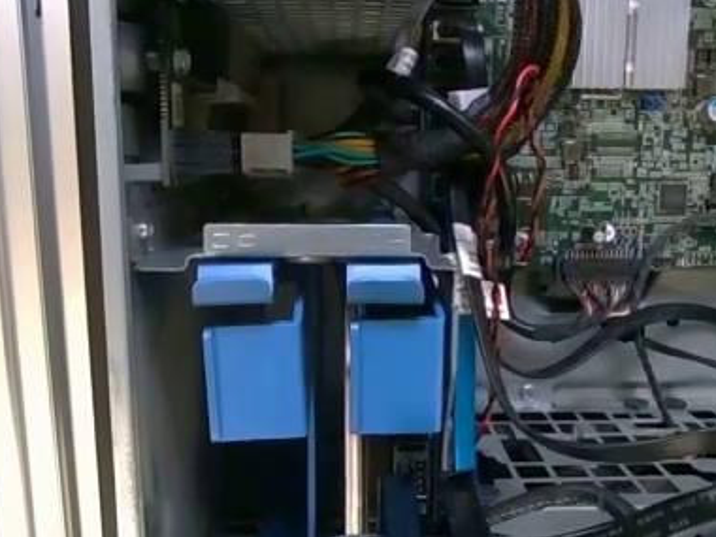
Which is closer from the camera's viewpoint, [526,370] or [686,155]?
[686,155]

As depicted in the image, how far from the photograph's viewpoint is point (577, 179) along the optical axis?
0.30 m

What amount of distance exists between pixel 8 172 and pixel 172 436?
0.564ft

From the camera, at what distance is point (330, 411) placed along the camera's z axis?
18.4cm

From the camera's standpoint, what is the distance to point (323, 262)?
0.17m

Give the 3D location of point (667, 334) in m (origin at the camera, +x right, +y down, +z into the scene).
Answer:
(0.134, 0.029, 0.321)

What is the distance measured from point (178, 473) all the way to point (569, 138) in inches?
7.62

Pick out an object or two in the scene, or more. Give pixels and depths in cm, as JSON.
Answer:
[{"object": "disk", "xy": [396, 464], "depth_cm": 17.3}]

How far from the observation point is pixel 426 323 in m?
0.16

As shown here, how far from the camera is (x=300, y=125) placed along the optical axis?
11.30 inches

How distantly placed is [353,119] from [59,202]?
0.13 m

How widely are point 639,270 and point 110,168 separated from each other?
22.6 centimetres

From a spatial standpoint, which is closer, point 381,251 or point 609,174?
point 381,251

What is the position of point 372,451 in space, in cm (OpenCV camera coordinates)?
(0.3, 4.2, 17.2)

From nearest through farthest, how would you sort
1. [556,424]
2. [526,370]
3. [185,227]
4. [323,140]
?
[185,227], [323,140], [556,424], [526,370]

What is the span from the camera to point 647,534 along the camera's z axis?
0.554ft

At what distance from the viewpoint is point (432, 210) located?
247 millimetres

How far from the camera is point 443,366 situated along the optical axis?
16.6cm
